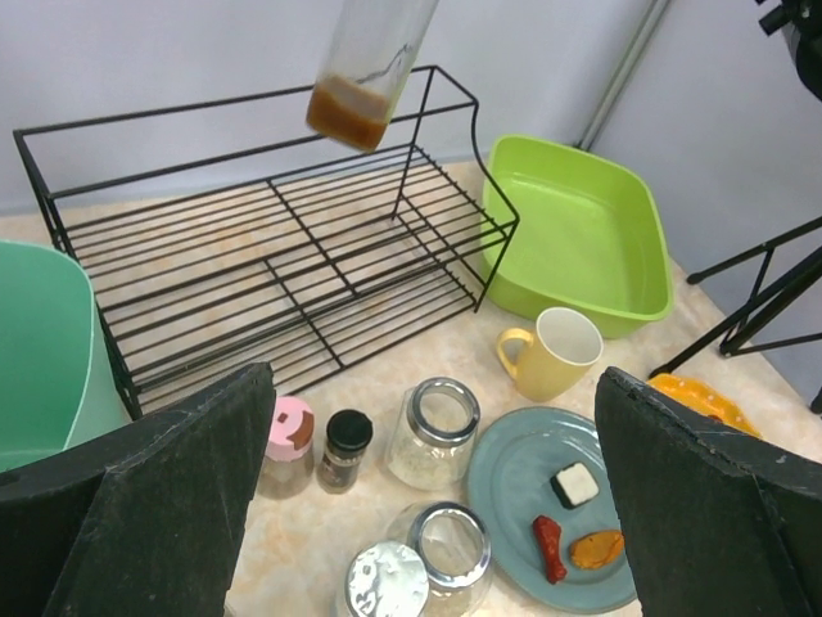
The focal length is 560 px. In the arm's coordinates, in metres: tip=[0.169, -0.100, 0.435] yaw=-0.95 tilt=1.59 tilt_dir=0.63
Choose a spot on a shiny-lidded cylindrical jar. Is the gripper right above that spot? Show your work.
Shiny-lidded cylindrical jar: at (384, 590)
Where the gripper would land: below the picture
Error right in the picture ≈ 0.034 m
Error up in the picture ≈ 0.019 m
Picture right, in the arm's axes = (cos(yaw), sin(yaw)) = (cos(-0.95), sin(-0.95)) = (0.582, -0.813)
Picture up, in the arm's axes = (-sin(yaw), cos(yaw)) = (0.813, 0.582)
Move = error right × picture right + error up × picture up = 0.034 × (0.582, -0.813) + 0.019 × (0.813, 0.582) = (0.035, -0.017) m
Target = tip + move = (0.169, -0.100) + (0.035, -0.017) = (0.204, -0.117) m
Length of the move = √(0.035² + (-0.017)²) = 0.039 m
Lined up (within 0.02 m)? 0.039 ≥ 0.02, so no
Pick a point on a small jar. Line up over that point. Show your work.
Small jar: at (429, 450)
Where the gripper would land: below the picture
Error right in the picture ≈ 0.079 m
Error up in the picture ≈ 0.159 m
Picture right, in the arm's axes = (cos(yaw), sin(yaw)) = (cos(-0.95), sin(-0.95)) = (0.582, -0.813)
Picture up, in the arm's axes = (-sin(yaw), cos(yaw)) = (0.813, 0.582)
Move = error right × picture right + error up × picture up = 0.079 × (0.582, -0.813) + 0.159 × (0.813, 0.582) = (0.175, 0.028) m
Target = tip + move = (0.169, -0.100) + (0.175, 0.028) = (0.344, -0.072) m
Length of the move = √(0.175² + 0.028²) = 0.177 m
Lined up already (within 0.02 m)? 0.177 ≥ 0.02, so no
